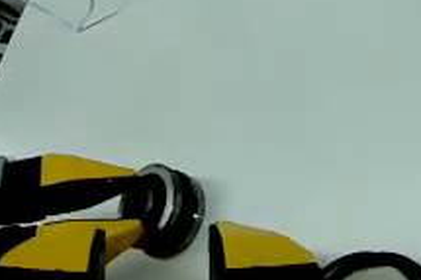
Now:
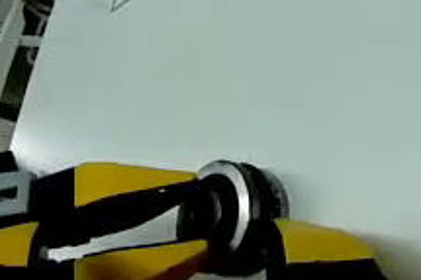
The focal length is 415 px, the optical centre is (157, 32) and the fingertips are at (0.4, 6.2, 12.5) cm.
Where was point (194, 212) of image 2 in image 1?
[133, 200]
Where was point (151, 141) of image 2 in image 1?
[102, 147]
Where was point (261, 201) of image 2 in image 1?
[183, 196]
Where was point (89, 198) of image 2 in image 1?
[52, 181]
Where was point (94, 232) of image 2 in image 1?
[53, 210]
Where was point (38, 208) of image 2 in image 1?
[9, 185]
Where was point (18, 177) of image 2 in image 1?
out of view
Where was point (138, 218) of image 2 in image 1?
[89, 201]
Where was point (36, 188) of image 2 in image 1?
[8, 170]
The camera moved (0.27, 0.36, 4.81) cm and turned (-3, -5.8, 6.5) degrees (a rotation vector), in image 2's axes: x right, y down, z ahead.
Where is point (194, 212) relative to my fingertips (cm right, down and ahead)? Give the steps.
Match in image 1: (133, 200)
Lens distortion: significant, but it mostly cancels in the depth
Without the rotation = (133, 200) rotated by (3, 5.8, -6.5) degrees = (193, 175)
Shift in y = 175 − 212 = -37 px
Pixels from centre = 175 − 32 = 143 px
Depth = (focal length × move down − pixels from centre × move ahead) / shift = (415 × 0.36 − 143 × 4.81) / (-37) = (149.4 − 687.83) / (-37) = -538.43 / (-37) = 14.6 cm
Right of the camera ≈ 1.4 cm
Down from the camera ≈ 6.8 cm
From the fingertips = (right, down, depth) − fingertips = (1.4, 6.8, 14.6) − (0.4, 6.2, 12.5) = (1.0, 0.6, 2.1) cm
Would the fingertips close on that exact spot? no
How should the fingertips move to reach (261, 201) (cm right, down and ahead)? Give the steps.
Match in image 1: (183, 196)
Lens distortion: too large to triangulate
Estimated depth ≈ 12.3 cm
Right of the camera ≈ 3.4 cm
Down from the camera ≈ 5.5 cm
From the fingertips = (right, down, depth) − fingertips = (3.4, 5.5, 12.3) − (0.4, 6.2, 12.5) = (3.0, -0.7, -0.2) cm
Would the fingertips close on that exact spot? maybe
